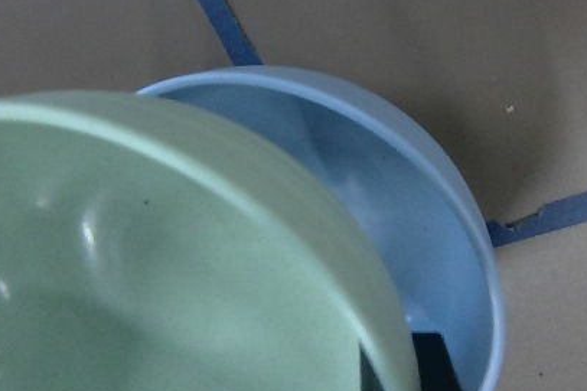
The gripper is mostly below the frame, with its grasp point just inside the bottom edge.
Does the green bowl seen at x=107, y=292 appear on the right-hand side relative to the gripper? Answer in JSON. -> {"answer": false}
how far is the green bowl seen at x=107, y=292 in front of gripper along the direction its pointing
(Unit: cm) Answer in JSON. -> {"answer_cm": 1.6}
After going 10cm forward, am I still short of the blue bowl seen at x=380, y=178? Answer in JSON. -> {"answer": false}
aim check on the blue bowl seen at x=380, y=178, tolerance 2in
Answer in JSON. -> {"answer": true}
